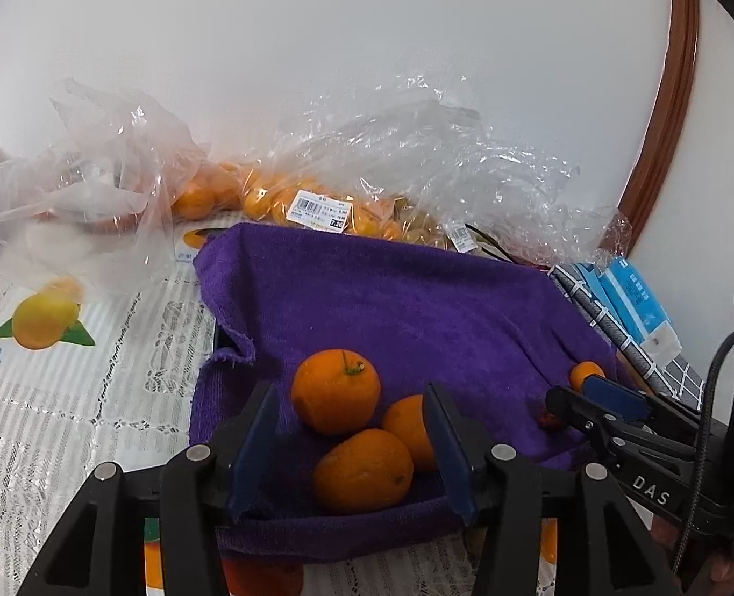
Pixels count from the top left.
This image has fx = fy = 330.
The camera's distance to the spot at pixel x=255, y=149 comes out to 33.6 cm.
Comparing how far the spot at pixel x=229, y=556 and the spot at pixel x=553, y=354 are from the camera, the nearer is the spot at pixel x=229, y=556.
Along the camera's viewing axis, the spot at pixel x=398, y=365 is 21.0 cm out.
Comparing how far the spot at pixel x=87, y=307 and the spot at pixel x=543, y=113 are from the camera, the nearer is the spot at pixel x=87, y=307.
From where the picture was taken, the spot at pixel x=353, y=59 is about 31.7 cm away.
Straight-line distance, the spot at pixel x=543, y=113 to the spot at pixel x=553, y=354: 38.0 cm.
